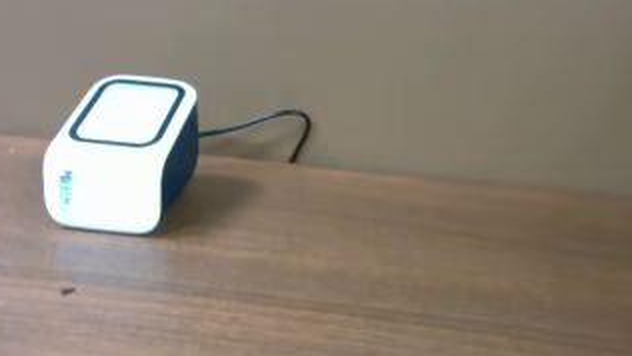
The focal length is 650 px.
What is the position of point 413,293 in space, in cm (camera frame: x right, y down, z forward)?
(6.9, 8.0, 44.8)

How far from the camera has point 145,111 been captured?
54.1cm

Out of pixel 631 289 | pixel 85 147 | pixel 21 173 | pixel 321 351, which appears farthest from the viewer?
pixel 21 173

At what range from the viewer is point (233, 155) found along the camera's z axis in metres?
0.664

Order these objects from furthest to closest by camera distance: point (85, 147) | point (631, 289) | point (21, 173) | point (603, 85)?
1. point (21, 173)
2. point (603, 85)
3. point (85, 147)
4. point (631, 289)

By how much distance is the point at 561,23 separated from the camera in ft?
1.809

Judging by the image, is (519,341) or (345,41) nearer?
(519,341)

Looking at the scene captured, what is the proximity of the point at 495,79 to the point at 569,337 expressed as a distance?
266 millimetres

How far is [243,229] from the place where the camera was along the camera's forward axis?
52.6 cm

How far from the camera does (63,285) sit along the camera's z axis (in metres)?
0.454

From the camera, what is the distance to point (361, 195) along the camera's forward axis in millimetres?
589

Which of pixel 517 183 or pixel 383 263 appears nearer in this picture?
pixel 383 263

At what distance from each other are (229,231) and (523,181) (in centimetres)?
28.7

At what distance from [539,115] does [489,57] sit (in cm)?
7.3

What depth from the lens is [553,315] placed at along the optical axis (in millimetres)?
423

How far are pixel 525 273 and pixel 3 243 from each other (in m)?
0.381

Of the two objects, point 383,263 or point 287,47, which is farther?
point 287,47

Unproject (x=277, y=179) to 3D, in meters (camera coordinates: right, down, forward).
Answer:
(-0.034, 0.001, 0.616)

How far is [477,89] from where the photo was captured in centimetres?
58.9

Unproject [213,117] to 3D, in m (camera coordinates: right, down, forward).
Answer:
(-0.096, -0.059, 0.653)

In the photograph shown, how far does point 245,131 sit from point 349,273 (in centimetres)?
23.2

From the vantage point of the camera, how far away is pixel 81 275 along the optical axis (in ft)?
1.524

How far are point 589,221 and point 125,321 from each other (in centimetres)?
38.8
